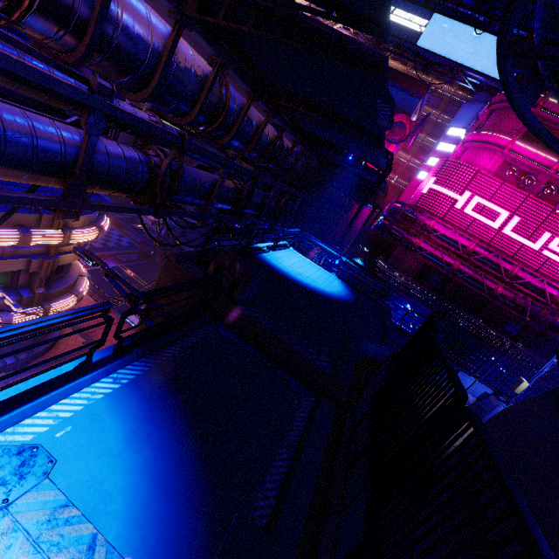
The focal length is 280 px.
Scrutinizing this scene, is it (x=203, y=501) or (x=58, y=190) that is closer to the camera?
(x=203, y=501)

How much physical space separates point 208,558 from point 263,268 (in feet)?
28.0

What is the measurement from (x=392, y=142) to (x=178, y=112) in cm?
4137

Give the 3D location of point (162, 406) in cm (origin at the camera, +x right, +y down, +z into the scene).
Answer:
(-190, 207, 454)

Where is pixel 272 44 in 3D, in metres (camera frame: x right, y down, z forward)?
(-0.16, -5.08, 6.06)

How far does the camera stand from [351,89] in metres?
5.98

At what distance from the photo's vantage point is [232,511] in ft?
12.3

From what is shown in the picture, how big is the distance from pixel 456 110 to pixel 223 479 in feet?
242

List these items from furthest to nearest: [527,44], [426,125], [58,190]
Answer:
[426,125] → [58,190] → [527,44]

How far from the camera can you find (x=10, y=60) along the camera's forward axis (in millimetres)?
4062

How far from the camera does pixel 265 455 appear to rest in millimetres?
4719

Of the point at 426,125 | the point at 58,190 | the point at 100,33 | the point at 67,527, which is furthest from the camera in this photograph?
the point at 426,125

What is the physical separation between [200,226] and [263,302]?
20.1ft

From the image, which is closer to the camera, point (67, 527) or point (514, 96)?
point (67, 527)

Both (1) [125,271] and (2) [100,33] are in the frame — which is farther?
(1) [125,271]

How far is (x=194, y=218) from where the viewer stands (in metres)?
10.6

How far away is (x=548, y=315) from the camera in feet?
87.7

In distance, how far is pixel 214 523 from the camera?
3529mm

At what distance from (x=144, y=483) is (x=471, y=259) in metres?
37.3

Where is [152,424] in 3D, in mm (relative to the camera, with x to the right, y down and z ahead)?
(-1916, 2180, 4215)

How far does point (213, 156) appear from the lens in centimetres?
905

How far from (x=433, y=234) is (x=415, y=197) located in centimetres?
647

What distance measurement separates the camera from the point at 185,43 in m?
6.83
